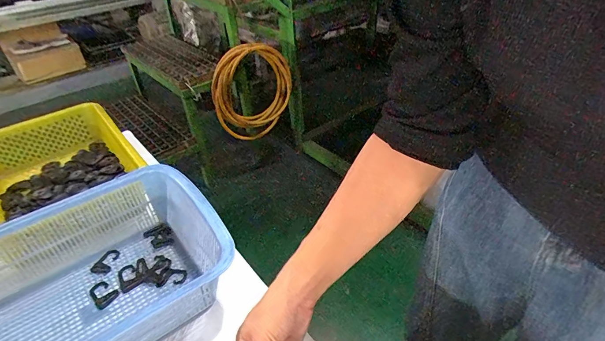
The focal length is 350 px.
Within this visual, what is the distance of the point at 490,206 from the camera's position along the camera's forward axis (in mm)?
420

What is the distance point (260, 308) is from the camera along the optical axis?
0.365 metres

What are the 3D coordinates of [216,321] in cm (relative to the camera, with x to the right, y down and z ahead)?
(-11.1, 19.5, 44.9)

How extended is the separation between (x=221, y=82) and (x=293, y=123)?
487 millimetres

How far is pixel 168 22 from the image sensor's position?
1.993 m

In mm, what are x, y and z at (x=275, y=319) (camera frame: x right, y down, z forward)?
(-27, 152, 354)

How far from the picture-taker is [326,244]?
363mm

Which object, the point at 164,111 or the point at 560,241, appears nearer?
the point at 560,241

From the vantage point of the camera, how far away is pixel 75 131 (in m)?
0.781

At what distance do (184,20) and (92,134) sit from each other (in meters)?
1.643

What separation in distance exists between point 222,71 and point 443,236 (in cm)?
111.3

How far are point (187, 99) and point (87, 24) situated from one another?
1482 millimetres

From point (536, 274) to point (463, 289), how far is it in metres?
0.130

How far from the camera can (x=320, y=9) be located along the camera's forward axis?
1.657 meters

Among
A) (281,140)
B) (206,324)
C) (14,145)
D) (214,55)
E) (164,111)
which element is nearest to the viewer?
(206,324)

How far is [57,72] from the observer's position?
2367 mm

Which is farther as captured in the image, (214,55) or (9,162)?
(214,55)

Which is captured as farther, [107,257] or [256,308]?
[107,257]

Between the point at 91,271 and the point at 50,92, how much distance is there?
83.02 inches

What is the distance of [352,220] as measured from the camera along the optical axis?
360 millimetres

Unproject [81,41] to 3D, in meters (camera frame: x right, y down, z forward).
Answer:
(-1.461, -0.854, 2.298)

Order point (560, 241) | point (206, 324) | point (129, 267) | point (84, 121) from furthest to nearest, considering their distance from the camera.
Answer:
point (84, 121), point (129, 267), point (206, 324), point (560, 241)

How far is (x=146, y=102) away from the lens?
1449 millimetres
